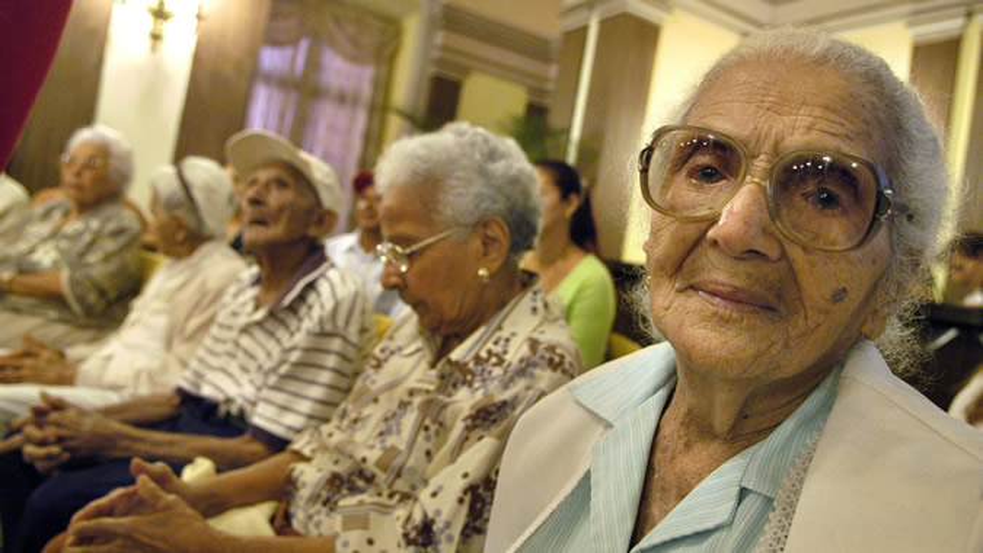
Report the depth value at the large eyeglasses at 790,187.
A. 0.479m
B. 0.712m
A
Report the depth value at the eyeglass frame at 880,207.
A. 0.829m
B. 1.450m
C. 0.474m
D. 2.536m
C
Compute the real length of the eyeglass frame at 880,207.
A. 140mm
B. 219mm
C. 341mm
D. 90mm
A
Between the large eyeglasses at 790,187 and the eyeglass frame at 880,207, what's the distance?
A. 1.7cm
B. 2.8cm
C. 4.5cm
C
